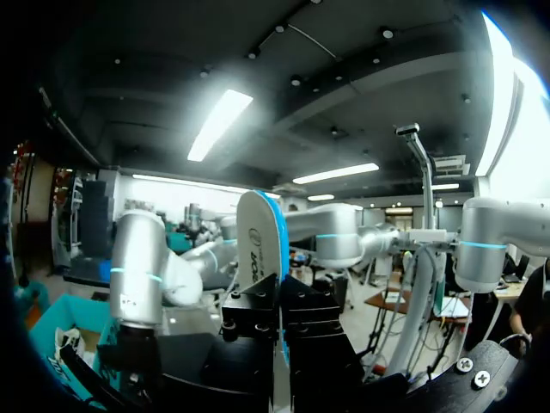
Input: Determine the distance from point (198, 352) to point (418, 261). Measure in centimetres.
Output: It comes to 92.5 centimetres.
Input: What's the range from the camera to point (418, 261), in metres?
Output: It's 0.566 metres away.
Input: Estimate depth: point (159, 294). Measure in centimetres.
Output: Looks like 21.7 centimetres.
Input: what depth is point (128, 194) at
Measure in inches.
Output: 148.6 inches from the camera.
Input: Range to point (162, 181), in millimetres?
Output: Estimated at 4350 millimetres.
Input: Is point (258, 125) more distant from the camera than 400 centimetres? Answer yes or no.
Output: no
